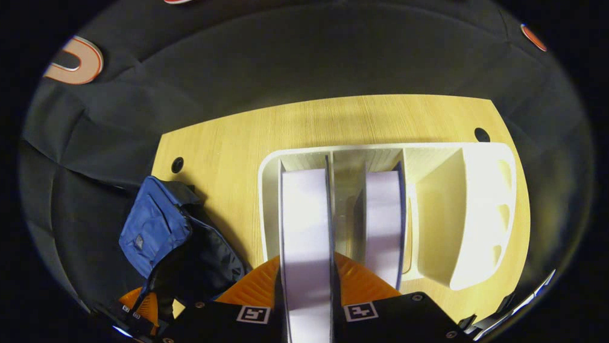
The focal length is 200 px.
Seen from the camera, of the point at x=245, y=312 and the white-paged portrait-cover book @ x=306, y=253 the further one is the white-paged portrait-cover book @ x=306, y=253.
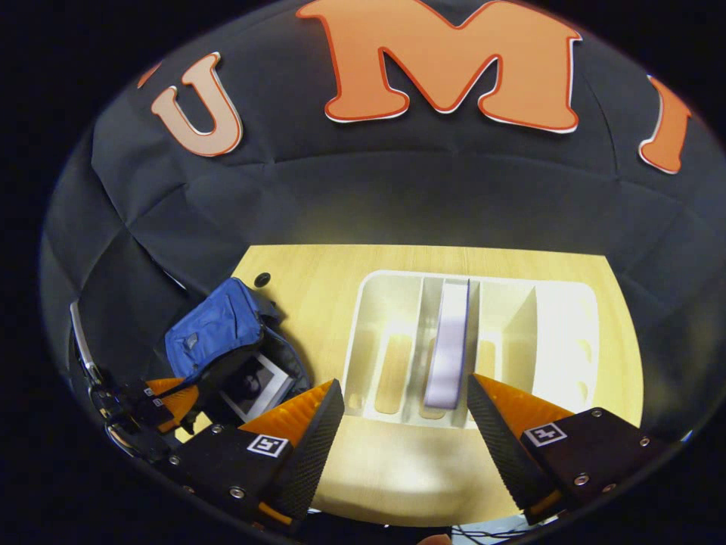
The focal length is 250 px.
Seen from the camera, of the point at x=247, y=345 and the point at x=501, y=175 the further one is the point at x=247, y=345.
